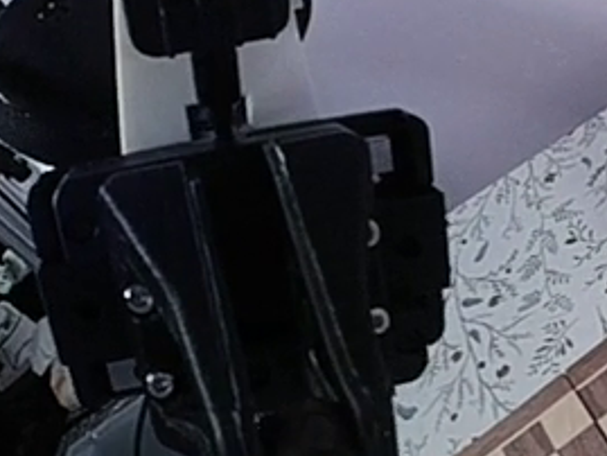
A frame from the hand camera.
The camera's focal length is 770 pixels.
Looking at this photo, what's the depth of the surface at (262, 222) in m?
0.171m
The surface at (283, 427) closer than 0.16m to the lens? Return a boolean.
true
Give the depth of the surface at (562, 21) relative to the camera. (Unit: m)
0.720m
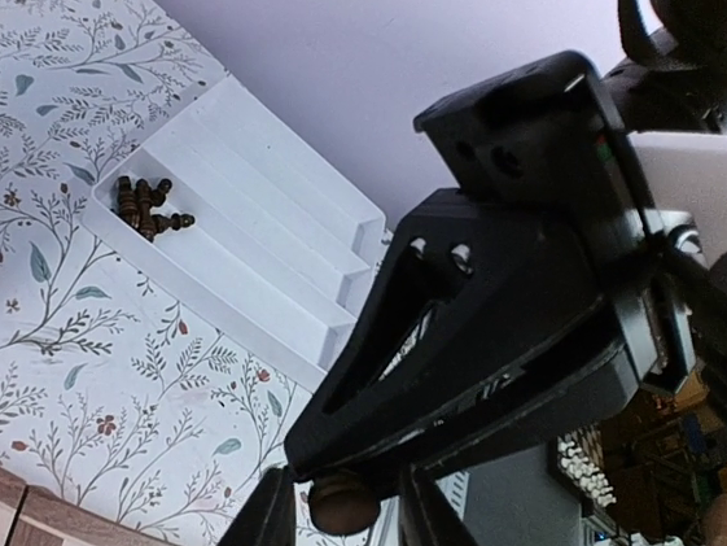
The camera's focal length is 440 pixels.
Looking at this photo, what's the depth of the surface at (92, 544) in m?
0.182m
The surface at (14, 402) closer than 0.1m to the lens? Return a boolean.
false
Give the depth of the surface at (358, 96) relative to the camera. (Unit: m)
0.577m
